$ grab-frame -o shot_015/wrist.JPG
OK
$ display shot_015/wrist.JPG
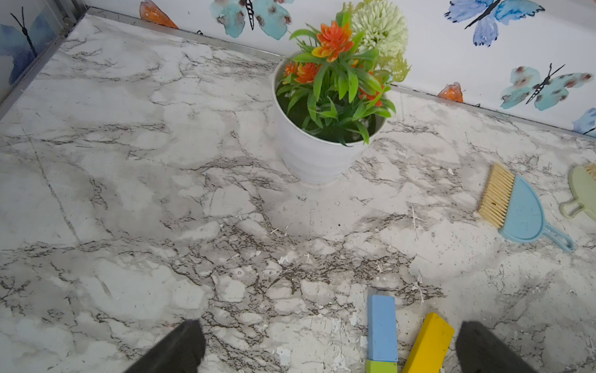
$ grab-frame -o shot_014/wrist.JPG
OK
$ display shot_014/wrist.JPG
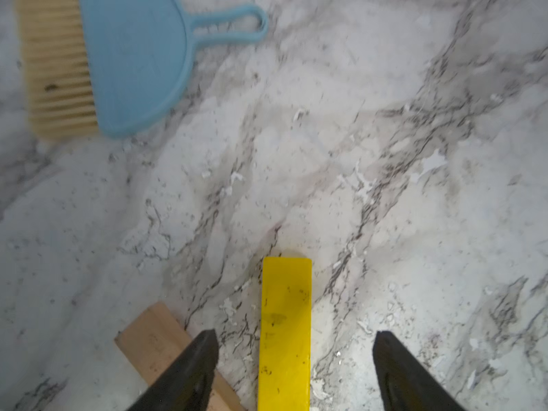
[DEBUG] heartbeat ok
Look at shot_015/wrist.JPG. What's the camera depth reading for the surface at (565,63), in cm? approx. 41.1 cm
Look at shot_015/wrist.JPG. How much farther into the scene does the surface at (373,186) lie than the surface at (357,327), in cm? approx. 8.0 cm
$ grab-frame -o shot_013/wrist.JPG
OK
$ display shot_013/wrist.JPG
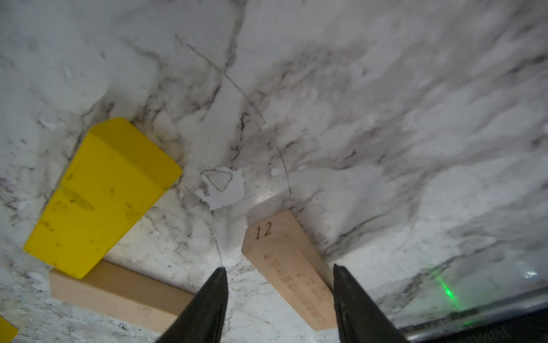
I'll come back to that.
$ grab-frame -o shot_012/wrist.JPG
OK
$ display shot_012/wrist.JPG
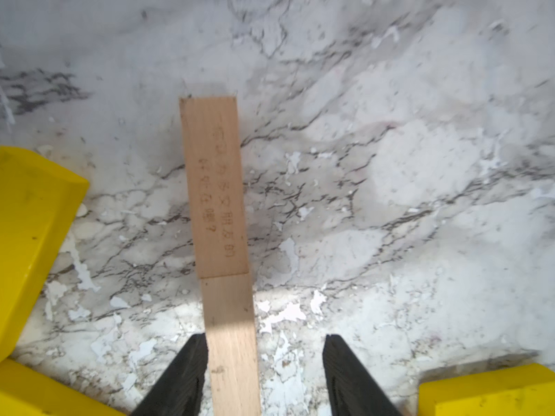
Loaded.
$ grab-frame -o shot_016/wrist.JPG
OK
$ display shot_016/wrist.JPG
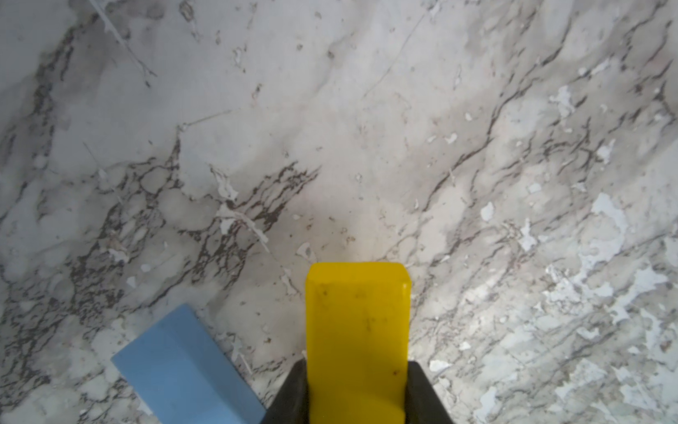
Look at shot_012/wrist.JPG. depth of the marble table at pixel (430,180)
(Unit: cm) approx. 13.7 cm
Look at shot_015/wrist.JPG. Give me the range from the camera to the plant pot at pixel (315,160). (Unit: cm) approx. 28.5 cm
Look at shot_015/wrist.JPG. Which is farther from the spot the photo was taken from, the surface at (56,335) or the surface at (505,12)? the surface at (505,12)
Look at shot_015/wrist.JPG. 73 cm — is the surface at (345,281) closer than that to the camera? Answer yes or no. yes
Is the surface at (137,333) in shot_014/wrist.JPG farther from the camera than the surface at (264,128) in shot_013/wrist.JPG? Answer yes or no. yes
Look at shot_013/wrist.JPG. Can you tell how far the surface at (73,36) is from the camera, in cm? approx. 6.2 cm
